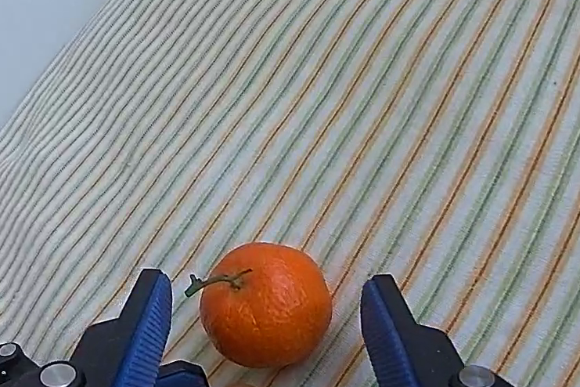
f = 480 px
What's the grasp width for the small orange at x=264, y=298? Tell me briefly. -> Roughly 33 millimetres.
